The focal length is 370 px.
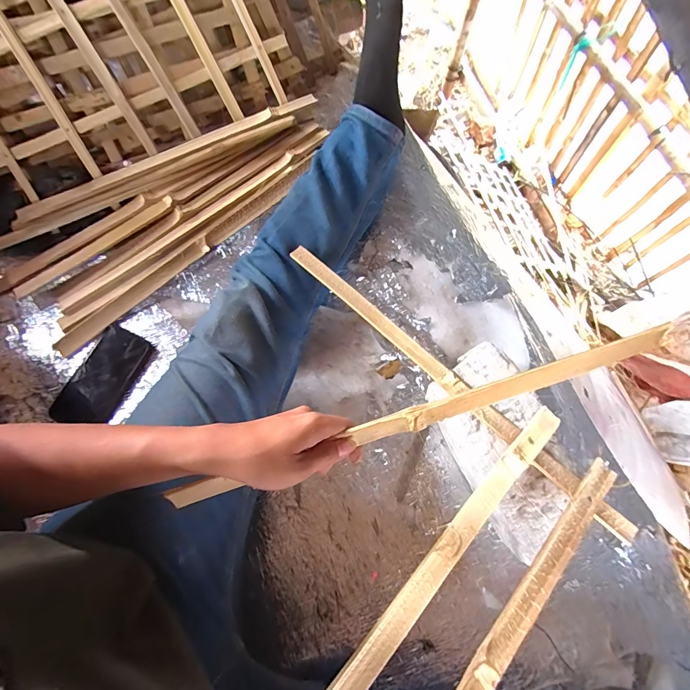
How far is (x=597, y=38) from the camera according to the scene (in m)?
1.053

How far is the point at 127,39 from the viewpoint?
0.580 metres

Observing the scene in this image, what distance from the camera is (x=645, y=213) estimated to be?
110.8 centimetres

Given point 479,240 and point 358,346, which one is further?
point 479,240

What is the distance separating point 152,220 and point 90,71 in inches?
9.43

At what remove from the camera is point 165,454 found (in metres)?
0.305

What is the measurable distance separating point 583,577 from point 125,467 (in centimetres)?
55.8

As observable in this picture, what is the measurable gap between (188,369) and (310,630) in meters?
0.360

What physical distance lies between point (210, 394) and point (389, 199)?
43.7cm

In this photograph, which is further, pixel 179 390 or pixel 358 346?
pixel 358 346

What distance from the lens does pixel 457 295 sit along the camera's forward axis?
57.6cm

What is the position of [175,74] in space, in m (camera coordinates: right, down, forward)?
(-0.279, -0.445, 0.607)

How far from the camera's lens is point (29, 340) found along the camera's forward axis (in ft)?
1.885

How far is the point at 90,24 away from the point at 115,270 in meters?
0.389

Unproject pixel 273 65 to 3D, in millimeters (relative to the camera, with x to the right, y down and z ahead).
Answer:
(-125, -490, 648)

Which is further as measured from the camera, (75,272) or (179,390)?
(75,272)

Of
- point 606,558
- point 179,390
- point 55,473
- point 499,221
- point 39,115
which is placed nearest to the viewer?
point 55,473

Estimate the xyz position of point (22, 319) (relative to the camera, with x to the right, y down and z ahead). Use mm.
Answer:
(-513, -41, 587)

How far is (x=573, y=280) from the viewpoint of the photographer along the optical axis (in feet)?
3.912

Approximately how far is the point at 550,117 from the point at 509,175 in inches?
9.13

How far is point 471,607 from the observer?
0.462 metres

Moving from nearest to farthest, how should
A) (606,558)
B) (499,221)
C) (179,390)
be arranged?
(179,390), (606,558), (499,221)

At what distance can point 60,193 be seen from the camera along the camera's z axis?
1.954 ft
